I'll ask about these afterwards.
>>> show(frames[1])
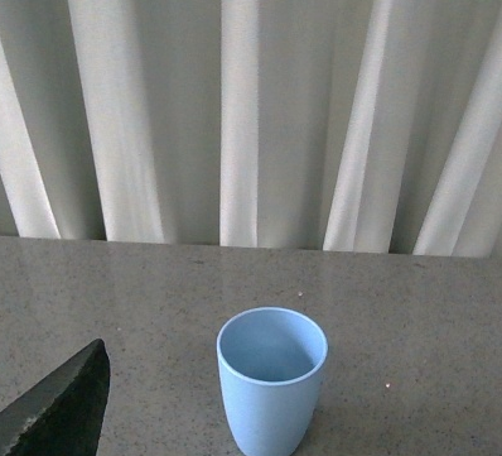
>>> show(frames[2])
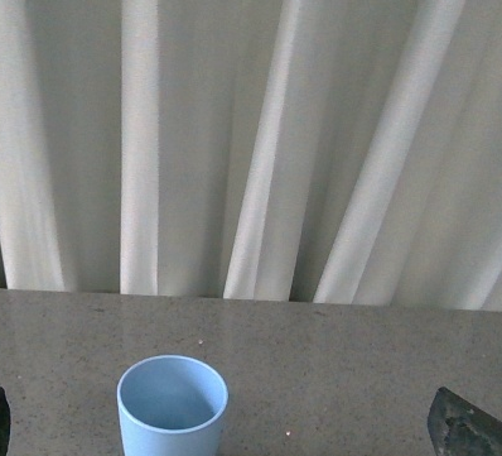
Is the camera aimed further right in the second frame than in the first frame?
yes

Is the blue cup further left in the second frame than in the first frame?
yes

